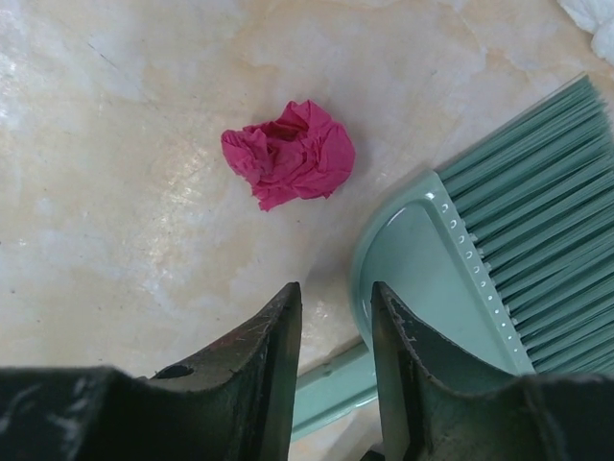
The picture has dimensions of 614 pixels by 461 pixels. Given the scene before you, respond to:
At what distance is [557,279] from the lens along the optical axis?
0.504ft

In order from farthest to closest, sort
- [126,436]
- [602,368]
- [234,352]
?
1. [602,368]
2. [234,352]
3. [126,436]

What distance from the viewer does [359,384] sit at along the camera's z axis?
0.552 ft

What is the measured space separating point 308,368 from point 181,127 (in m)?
0.10

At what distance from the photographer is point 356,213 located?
150 millimetres

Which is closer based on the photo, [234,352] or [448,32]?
[234,352]

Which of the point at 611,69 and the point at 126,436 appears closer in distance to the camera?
the point at 126,436

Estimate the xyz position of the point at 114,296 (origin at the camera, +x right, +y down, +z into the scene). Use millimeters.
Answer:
(-70, 24, 160)

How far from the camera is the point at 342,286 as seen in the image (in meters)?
0.16

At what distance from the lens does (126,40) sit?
5.23 inches

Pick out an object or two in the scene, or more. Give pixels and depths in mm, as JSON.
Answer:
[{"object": "bristled plastic brush", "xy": [535, 260], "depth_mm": 151}]

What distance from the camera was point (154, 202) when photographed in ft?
0.49

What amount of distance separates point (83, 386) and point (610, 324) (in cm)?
19.3

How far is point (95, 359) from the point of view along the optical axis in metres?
0.17

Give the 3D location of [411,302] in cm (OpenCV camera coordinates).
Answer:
(4.0, 2.8, 15.7)

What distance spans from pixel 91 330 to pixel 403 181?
12.9 cm

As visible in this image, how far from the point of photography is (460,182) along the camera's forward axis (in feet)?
0.47

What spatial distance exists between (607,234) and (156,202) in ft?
0.55
